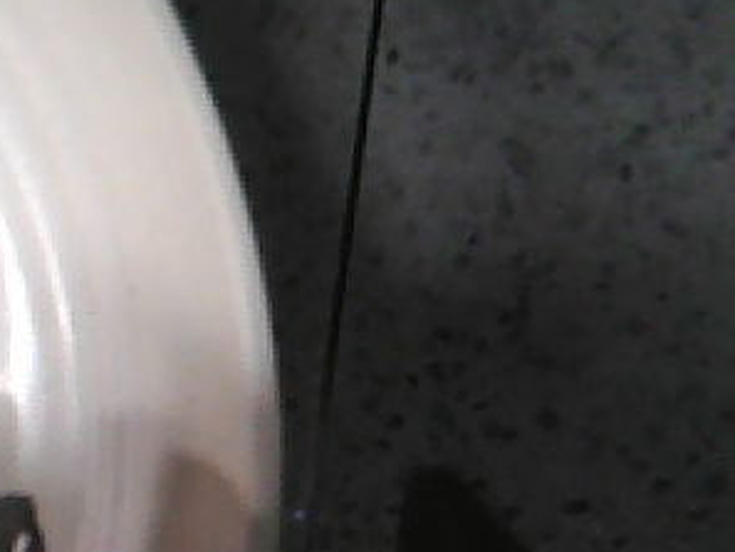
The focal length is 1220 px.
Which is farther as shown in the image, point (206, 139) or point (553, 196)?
point (553, 196)

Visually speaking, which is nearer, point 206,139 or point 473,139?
point 206,139

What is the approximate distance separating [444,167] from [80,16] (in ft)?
0.15

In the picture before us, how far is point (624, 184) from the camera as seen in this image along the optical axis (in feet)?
0.47

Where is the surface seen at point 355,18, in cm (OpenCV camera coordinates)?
(-0.1, -3.0, 14.0)

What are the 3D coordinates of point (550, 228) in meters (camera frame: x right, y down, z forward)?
(0.021, -0.005, 0.144)

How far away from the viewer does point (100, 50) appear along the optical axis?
11.9 cm

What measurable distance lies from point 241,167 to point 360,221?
0.01 meters

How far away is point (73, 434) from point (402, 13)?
62 millimetres

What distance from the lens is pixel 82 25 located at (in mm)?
120

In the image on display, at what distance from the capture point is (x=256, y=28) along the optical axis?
0.14 meters

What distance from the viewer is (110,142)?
125 mm

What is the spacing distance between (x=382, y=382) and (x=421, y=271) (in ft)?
0.04

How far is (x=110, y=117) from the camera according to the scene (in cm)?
12.4

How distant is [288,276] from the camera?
0.468 ft

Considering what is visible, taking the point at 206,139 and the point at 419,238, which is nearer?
the point at 206,139

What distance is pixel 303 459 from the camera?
14.5 centimetres

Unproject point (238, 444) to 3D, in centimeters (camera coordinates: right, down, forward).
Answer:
(-1.3, 1.6, 11.9)

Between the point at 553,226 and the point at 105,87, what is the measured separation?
0.05 m

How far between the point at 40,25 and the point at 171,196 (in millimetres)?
25

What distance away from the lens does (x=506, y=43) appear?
142mm
